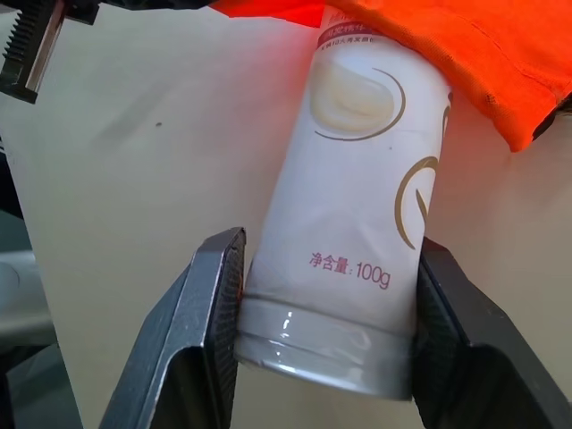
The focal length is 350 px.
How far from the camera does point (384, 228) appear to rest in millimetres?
75

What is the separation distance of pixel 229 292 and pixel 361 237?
3.0 cm

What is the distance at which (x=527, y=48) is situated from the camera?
102 millimetres

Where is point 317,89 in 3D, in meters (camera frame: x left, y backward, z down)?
(-0.009, -0.095, -0.033)

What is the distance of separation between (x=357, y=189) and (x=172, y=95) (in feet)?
0.450

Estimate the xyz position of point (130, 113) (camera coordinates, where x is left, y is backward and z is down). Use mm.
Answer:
(78, -182, -51)

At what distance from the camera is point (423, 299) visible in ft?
0.234

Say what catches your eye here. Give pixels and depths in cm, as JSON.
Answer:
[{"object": "white tube", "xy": [357, 241], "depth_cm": 7.4}]

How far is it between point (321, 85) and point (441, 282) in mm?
58

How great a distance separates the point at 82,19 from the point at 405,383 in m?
0.184

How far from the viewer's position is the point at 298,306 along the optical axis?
0.071m

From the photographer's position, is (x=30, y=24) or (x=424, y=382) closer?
(x=424, y=382)

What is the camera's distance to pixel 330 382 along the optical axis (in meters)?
0.065

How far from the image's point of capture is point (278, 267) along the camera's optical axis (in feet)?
0.250

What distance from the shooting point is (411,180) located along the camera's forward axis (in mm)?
80

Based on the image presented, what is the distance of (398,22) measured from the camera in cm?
9.3

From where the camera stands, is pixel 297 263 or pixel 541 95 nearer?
pixel 297 263
